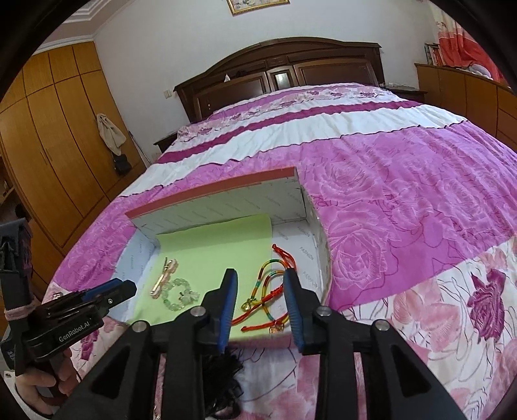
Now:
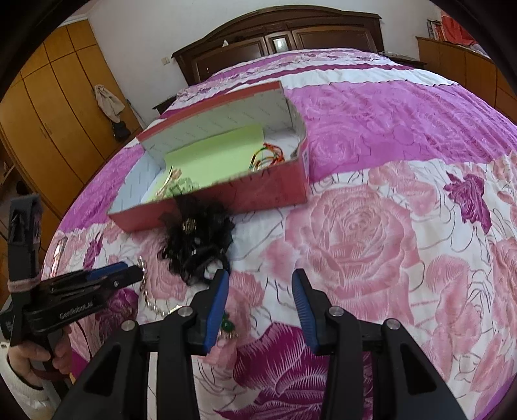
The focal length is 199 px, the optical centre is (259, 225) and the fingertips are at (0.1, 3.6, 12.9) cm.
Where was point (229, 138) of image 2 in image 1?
[231, 227]
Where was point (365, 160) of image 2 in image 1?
[391, 281]
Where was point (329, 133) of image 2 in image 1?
[350, 234]
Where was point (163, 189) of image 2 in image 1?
[159, 288]
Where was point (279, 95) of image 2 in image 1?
[292, 185]
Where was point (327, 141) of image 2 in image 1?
[348, 250]
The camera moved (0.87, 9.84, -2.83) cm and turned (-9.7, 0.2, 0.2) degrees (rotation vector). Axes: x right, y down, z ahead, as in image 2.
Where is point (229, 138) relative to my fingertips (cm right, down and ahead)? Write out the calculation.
Match in image 1: (231, 227)
Lens distortion: too large to triangulate
Depth by eye ≈ 29.4 cm
Right of the camera ≈ -4.8 cm
Down from the camera ≈ -13.9 cm
Offset = (right, down, depth) − fingertips = (-4.8, -13.9, 29.4) − (0.1, 3.6, 12.9) = (-4.9, -17.5, 16.5) cm
Between the fingers? no
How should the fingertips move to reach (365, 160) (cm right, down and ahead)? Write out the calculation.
Match in image 1: (391, 281)
Lens distortion: too large to triangulate
Depth by eye ≈ 18.9 cm
Right of the camera ≈ 11.7 cm
Down from the camera ≈ -7.2 cm
Offset = (right, down, depth) − fingertips = (11.7, -7.2, 18.9) − (0.1, 3.6, 12.9) = (11.6, -10.8, 6.0) cm
Between the fingers? no
